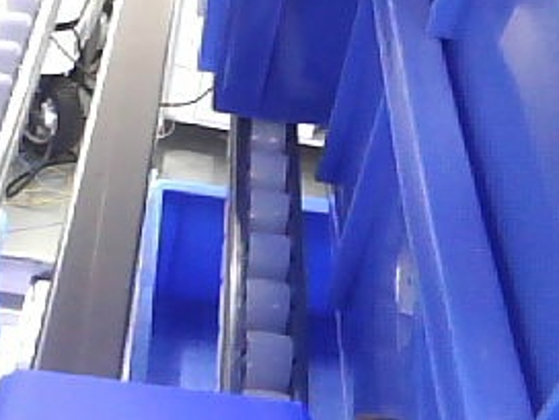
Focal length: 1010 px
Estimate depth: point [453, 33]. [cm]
39.6
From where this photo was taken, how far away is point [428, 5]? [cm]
43.2
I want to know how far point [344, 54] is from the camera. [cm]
57.4
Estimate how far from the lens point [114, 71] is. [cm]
59.9
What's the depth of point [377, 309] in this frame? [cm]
42.9
